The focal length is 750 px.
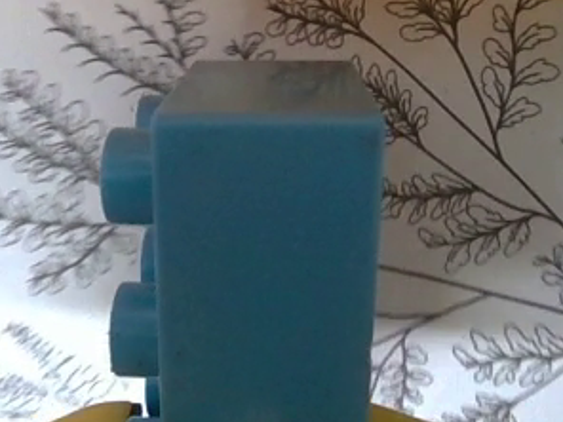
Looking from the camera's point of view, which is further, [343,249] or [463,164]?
[463,164]

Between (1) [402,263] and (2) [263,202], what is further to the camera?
(1) [402,263]

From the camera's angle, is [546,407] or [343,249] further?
[546,407]

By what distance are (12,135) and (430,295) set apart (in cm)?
6.7

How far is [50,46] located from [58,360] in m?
0.049

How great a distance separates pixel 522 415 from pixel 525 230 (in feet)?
0.099

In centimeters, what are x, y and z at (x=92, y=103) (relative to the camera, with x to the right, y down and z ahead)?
(-2.7, -1.6, 10.5)

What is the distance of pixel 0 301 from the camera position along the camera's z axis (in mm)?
115

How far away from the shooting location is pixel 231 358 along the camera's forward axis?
2.45 inches

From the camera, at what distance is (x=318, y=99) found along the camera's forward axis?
0.202ft

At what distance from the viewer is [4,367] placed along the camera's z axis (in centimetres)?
11.8

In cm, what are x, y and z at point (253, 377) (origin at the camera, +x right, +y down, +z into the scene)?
(-0.2, 1.4, 6.3)

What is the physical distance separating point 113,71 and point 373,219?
0.059 metres

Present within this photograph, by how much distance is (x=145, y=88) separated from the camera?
0.343 feet

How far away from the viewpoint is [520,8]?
0.101 m

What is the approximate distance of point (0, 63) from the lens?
103 mm

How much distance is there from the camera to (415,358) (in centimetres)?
11.7

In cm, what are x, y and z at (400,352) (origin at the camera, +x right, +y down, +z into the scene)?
(1.8, 2.1, 11.7)

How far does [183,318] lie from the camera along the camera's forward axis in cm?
6.1
